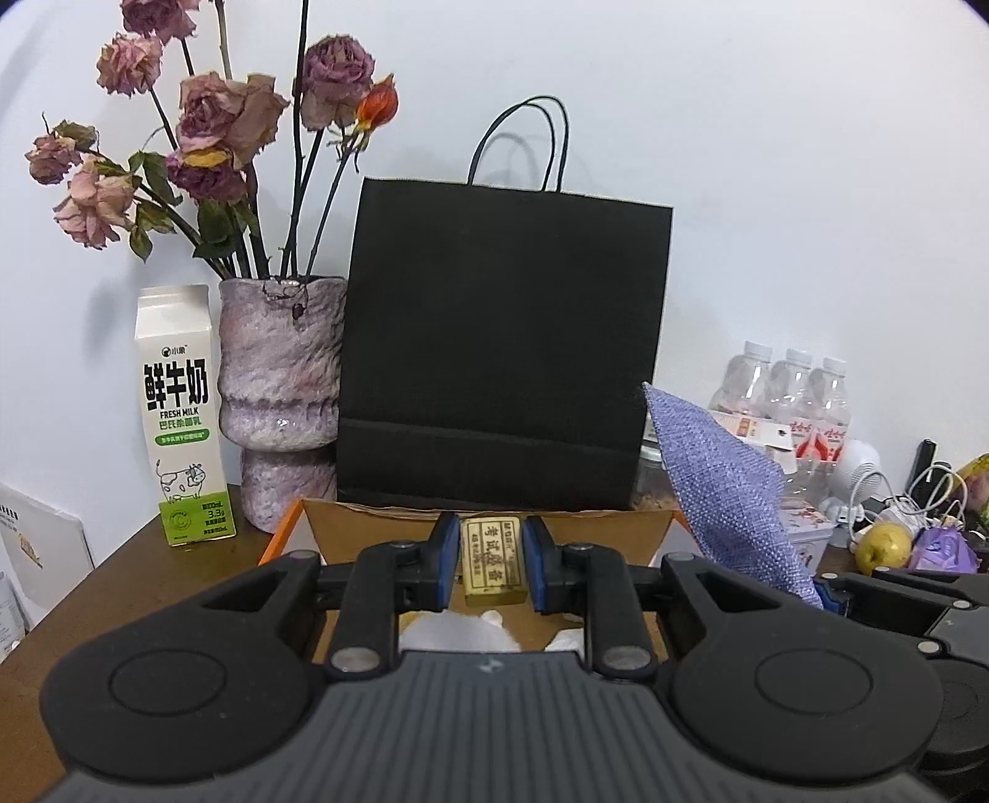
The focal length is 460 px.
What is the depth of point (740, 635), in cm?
5.9
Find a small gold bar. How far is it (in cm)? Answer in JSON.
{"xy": [494, 561], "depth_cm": 12.5}
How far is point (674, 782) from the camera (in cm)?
3.5
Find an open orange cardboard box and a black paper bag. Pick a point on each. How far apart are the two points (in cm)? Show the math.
Open orange cardboard box: pixel (290, 534), depth ≈ 30.5 cm
Black paper bag: pixel (504, 346), depth ≈ 36.1 cm
Gap in the image plane ≈ 21.0 cm
Depth gap = 36.1 − 30.5 = 5.6 cm
Distance = √(gap in the image plane² + depth gap²) = √(21.0² + 5.6²) = 21.7 cm
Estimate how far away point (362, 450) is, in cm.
38.1
